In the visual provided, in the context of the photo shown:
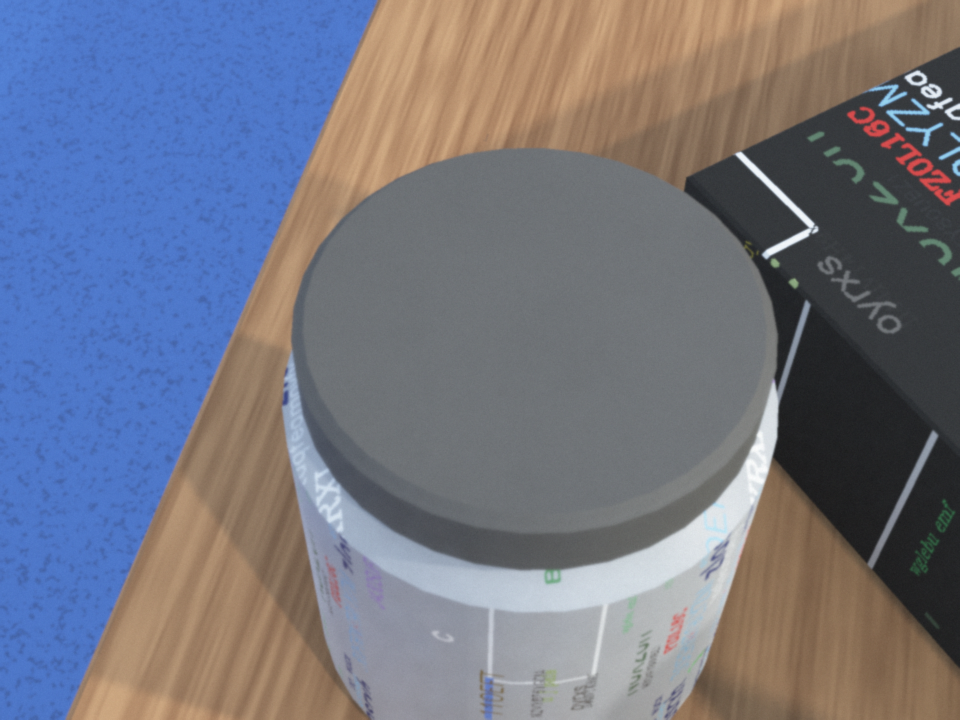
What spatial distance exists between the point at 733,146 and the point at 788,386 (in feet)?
0.33

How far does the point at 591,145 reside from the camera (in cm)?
37.5

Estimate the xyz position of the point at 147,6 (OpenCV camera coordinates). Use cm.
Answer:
(-38.8, -41.3, 161.9)

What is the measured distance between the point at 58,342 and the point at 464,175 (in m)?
1.17

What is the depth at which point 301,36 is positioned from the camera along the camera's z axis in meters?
1.59

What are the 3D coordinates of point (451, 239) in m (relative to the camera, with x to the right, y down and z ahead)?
(-0.005, -0.019, 0.224)

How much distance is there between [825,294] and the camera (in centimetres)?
27.5

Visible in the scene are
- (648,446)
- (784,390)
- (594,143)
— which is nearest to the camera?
(648,446)

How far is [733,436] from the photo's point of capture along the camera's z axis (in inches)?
7.97

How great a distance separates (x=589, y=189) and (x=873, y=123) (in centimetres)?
10.3

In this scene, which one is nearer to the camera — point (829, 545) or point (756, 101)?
point (829, 545)

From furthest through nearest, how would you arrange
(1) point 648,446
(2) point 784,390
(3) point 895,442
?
(2) point 784,390
(3) point 895,442
(1) point 648,446

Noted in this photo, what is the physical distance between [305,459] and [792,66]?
0.761ft

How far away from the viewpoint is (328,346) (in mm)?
211

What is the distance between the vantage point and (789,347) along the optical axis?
0.947ft

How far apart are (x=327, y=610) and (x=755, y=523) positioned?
103 millimetres

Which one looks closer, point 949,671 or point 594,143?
point 949,671

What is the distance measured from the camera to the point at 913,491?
27.2cm

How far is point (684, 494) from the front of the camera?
0.650 feet

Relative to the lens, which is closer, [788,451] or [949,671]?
[949,671]

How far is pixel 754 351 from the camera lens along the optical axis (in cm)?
21.1

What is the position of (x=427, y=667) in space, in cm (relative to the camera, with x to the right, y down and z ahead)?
(-0.9, 5.1, 23.2)
